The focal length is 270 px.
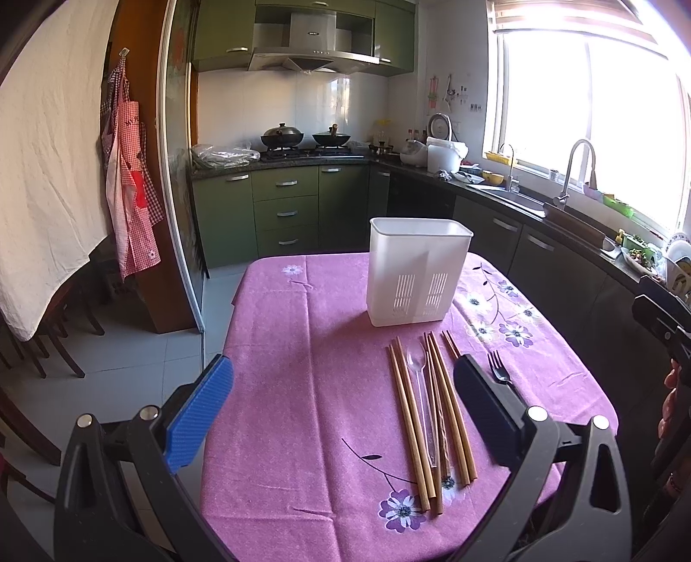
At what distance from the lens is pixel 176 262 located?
1099 millimetres

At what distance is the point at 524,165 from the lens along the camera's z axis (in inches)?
51.75

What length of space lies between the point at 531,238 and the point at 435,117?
1.225 m

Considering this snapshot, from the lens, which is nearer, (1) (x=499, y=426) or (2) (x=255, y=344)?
(1) (x=499, y=426)

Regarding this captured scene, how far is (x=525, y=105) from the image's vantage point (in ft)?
3.699

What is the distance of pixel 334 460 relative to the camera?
23.1 cm

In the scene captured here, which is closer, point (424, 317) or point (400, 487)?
point (400, 487)

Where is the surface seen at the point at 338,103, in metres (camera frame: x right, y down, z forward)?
(-0.035, -1.607, 1.980)

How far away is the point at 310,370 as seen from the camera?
336 millimetres

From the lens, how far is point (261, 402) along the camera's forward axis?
0.944ft

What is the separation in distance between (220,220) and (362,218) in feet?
3.566

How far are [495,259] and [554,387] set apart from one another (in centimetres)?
86.2

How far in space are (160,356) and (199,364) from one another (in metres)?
0.267

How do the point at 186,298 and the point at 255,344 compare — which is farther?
the point at 186,298

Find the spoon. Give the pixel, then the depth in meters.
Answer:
[421,397], 0.300 meters

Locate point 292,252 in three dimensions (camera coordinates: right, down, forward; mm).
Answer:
(-382, -242, 2010)

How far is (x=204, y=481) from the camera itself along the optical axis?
0.623 ft

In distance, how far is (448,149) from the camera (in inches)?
50.96
